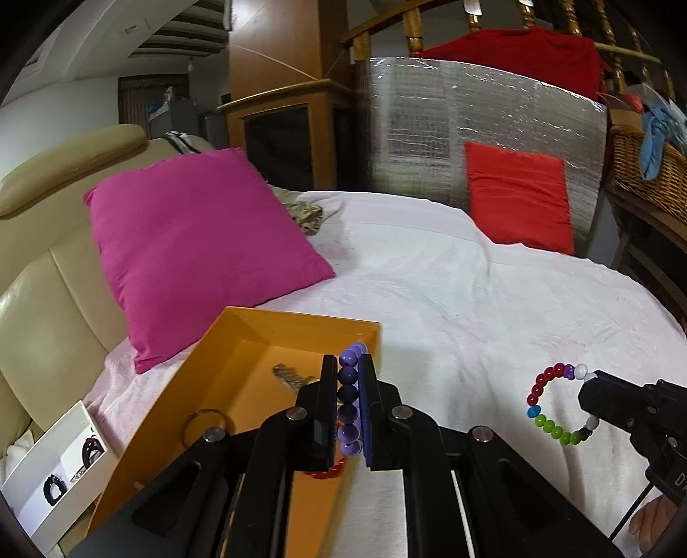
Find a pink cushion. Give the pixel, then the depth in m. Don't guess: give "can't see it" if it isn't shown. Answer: x=193, y=241, 0.338 m
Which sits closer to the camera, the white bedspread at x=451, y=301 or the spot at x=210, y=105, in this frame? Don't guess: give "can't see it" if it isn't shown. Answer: Looking at the white bedspread at x=451, y=301 and the spot at x=210, y=105, what sits nearer the lens is the white bedspread at x=451, y=301.
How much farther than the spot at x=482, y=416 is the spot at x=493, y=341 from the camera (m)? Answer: The spot at x=493, y=341 is farther from the camera than the spot at x=482, y=416 by 0.083 m.
